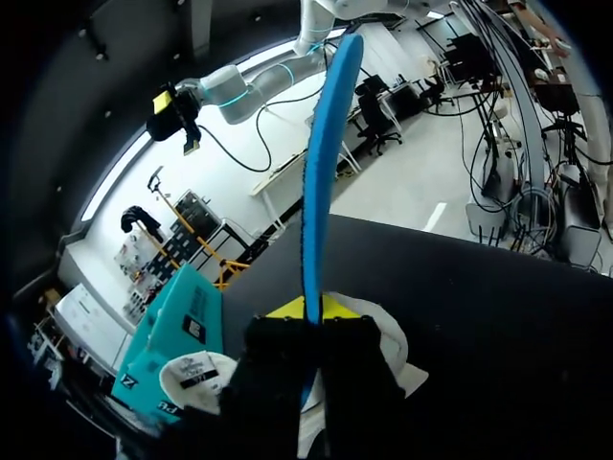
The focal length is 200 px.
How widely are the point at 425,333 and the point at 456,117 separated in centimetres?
341.0

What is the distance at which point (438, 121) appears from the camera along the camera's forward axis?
8.262ft

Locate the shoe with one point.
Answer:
(391,338)

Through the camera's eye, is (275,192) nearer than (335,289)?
No

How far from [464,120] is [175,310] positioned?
3397mm

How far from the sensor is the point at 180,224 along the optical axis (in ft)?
7.520

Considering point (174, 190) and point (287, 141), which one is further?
point (287, 141)

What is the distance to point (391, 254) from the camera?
28.3cm

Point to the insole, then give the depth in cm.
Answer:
(322, 183), 7.7 cm

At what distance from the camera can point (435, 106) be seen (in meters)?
2.938

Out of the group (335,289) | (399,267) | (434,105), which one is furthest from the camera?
(434,105)

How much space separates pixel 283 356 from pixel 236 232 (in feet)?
10.173

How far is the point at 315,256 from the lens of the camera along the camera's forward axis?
0.288 ft

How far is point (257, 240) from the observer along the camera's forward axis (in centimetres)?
308.6

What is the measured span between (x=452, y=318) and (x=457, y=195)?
1.513 m

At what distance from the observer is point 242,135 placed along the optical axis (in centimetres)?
275.5

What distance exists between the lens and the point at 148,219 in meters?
1.852

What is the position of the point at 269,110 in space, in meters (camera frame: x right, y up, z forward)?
(-0.705, 1.820, 2.840)

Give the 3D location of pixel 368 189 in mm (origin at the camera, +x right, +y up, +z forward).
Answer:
(659, 411, 2340)
